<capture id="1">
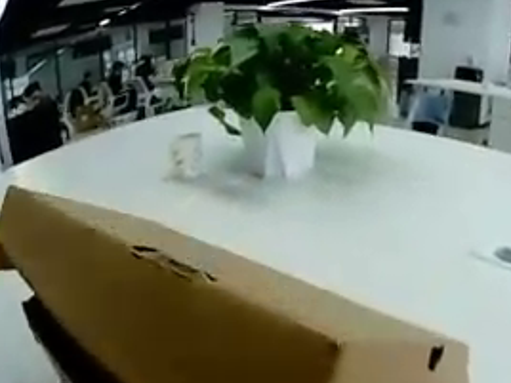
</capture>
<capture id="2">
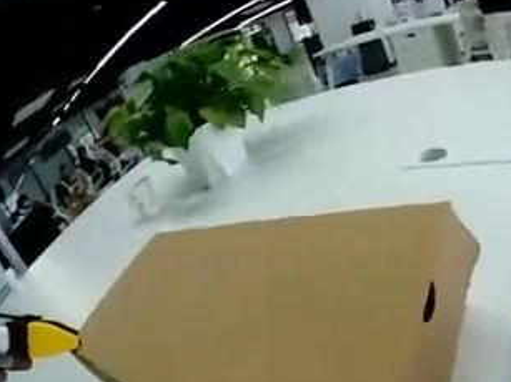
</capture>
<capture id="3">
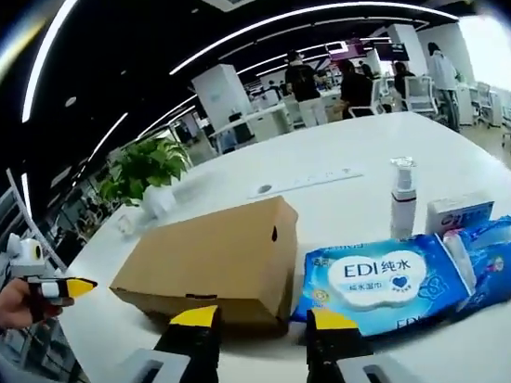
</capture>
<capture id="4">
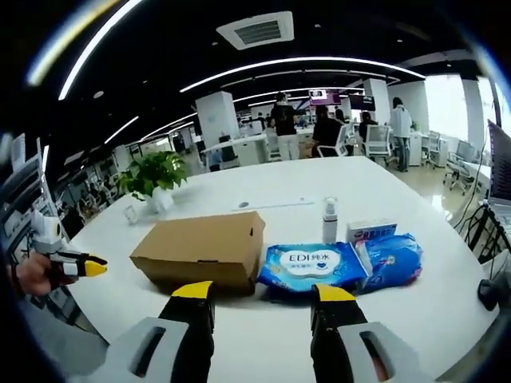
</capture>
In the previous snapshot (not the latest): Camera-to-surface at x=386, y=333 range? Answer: 10.5 centimetres
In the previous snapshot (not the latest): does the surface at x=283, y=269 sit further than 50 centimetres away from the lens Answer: no
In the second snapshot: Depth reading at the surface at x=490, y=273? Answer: 22.0 centimetres
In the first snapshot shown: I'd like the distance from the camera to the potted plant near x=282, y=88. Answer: 65.5 centimetres
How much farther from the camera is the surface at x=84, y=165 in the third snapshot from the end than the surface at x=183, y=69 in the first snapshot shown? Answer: 483.3 centimetres
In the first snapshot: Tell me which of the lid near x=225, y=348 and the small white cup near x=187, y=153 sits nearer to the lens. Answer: the lid
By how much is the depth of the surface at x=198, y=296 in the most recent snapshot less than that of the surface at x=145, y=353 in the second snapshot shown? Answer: 11.4 centimetres
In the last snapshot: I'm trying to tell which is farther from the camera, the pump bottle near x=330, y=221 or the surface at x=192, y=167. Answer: the surface at x=192, y=167
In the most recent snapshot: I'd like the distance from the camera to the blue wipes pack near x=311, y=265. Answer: 26.9 centimetres
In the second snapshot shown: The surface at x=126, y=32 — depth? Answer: 511.8 centimetres
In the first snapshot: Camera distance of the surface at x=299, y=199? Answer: 65.2 centimetres
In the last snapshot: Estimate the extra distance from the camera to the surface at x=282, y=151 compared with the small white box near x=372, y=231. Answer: 258.9 centimetres
